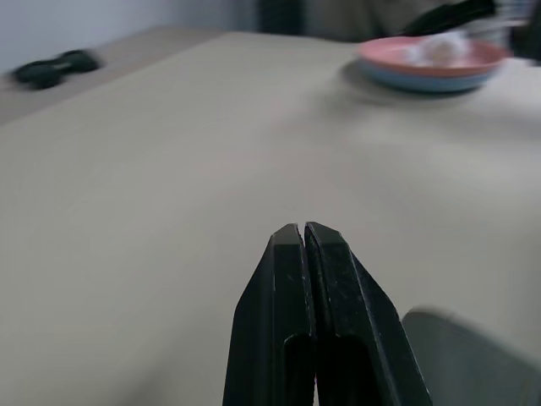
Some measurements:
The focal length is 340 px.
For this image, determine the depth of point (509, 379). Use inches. Maybe 6.0 in.
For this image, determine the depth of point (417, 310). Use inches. Maybe 7.2 in.
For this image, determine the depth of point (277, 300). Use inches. Maybe 2.5 in.
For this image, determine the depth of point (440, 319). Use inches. Maybe 7.0 in.
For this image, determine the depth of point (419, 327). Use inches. Maybe 6.8 in.
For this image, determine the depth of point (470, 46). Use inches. Maybe 18.5 in.
